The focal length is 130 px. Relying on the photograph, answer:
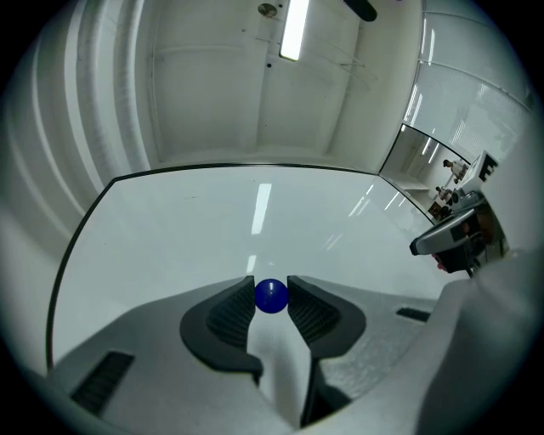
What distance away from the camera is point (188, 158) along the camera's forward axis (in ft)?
4.761

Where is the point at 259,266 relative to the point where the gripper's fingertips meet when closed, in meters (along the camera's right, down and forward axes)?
(-0.022, 0.011, 0.049)

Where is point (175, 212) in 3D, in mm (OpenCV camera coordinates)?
(-167, -6, 197)

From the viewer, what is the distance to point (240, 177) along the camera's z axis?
12.29 inches

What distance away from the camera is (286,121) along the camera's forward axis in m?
1.819

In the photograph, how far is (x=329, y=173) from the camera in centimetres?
43.9

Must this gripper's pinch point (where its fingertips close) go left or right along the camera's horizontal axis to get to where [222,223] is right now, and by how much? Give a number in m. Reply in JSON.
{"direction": "left", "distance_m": 0.085}

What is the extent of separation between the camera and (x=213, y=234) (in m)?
0.182

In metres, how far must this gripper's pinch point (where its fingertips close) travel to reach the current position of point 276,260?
0.060

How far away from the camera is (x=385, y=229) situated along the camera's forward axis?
0.260 metres

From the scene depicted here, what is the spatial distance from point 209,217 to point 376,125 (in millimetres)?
2766

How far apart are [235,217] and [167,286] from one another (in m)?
0.142

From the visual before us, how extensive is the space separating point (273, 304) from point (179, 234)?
0.166 meters

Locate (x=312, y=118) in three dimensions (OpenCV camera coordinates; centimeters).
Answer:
(73.5, -171.0, 188.3)

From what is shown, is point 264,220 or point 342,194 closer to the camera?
point 264,220

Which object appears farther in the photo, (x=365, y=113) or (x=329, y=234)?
(x=365, y=113)

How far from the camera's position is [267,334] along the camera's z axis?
10.6cm

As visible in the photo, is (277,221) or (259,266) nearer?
(259,266)

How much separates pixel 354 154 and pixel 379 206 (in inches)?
95.84

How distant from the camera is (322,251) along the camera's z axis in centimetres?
19.3

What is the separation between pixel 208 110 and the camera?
129.8cm

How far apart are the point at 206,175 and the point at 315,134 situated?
2528 millimetres

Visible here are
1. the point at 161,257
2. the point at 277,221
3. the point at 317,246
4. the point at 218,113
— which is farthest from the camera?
the point at 218,113

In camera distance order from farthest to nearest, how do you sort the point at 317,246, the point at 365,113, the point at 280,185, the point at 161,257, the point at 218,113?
the point at 365,113, the point at 218,113, the point at 280,185, the point at 317,246, the point at 161,257

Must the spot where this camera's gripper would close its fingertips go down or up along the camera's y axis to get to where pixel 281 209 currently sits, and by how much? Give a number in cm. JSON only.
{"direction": "up", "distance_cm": 6.6}

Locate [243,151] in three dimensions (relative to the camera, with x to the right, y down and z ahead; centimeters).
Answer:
(-41.5, -100.0, 185.7)

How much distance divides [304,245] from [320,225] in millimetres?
62
